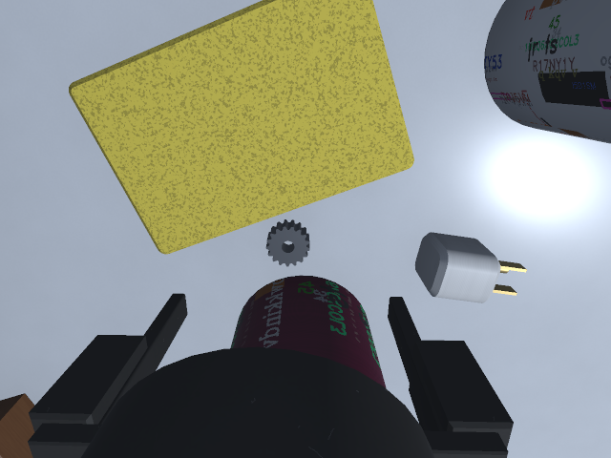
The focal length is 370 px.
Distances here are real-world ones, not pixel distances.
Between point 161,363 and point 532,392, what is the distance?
22.9cm

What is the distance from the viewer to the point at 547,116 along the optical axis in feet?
0.441

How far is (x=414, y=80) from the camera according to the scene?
166mm

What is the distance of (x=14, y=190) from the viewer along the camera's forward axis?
183 mm

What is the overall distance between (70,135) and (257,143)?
9.8 centimetres

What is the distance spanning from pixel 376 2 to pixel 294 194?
0.287 feet

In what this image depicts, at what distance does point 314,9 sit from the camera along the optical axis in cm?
12.3

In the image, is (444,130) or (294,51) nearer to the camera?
(294,51)

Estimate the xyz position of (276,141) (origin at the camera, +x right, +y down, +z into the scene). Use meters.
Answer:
(-0.011, -0.033, 0.139)

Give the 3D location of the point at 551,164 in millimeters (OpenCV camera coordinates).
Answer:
(119, -31, 180)

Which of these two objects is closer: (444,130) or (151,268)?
(444,130)

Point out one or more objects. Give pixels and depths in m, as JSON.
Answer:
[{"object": "charger", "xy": [461, 268], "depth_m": 0.164}, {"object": "gear", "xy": [284, 249], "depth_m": 0.188}, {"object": "sponge", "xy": [248, 117], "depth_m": 0.136}]

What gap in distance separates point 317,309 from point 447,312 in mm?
87

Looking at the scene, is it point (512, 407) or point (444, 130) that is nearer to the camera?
point (444, 130)

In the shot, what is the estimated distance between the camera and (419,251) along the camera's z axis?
192mm

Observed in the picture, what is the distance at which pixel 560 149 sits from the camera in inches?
6.98

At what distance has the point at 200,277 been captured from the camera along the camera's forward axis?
201mm

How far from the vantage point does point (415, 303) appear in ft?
0.684
